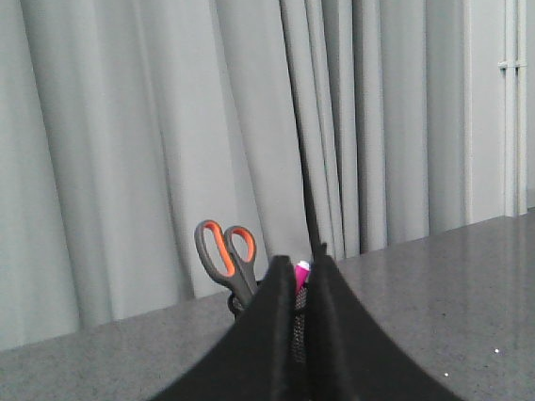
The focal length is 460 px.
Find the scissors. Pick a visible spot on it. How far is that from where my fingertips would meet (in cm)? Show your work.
Where the fingertips would meet: at (300, 288), depth ≈ 11.6 cm
Scissors: at (239, 278), depth ≈ 46.1 cm
Forward = object depth - fingertip depth = 46.1 - 11.6 = 34.5 cm
Right of the fingertips ≈ -6.1 cm
Down from the fingertips ≈ 8.8 cm
Total distance = sqrt(forward^2 + right^2 + down^2) = sqrt(34.5^2 + (-6.1)^2 + 8.8^2) = 36.1 cm
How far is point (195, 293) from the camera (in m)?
0.708
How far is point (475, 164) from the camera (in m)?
1.003
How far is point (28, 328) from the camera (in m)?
0.583
